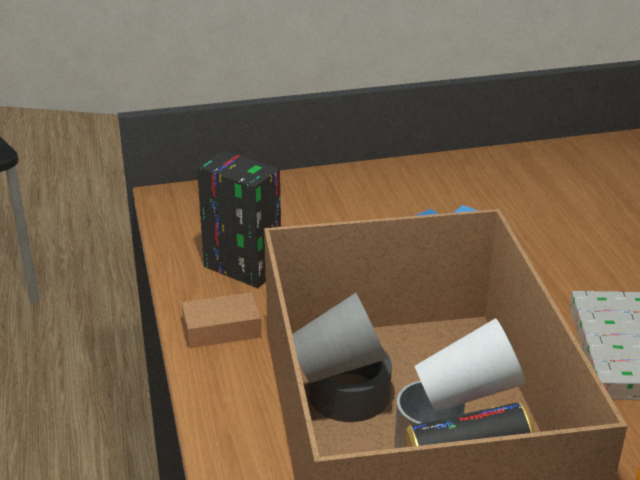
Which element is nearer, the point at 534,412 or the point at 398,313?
the point at 534,412

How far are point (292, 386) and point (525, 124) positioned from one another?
89.7 cm

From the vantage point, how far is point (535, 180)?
171.0 centimetres

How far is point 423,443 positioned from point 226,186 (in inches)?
20.25

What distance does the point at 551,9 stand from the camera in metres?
3.44

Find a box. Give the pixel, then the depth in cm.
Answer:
[221,319], 133.7 cm

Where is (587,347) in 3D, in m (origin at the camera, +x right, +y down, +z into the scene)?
(0.340, 0.137, 1.308)

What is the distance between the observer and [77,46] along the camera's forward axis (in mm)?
3773

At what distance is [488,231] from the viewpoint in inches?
51.83

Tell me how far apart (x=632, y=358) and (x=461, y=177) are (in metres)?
0.53

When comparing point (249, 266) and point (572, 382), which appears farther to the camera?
point (249, 266)

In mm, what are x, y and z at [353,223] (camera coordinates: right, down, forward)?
(42, -20, 1277)

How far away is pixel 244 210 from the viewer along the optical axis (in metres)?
1.39

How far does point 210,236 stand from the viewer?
4.770 feet

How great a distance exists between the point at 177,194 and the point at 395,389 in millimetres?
575

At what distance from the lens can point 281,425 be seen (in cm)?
121.8

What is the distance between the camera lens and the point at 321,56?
3651mm

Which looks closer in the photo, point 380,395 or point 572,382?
point 572,382
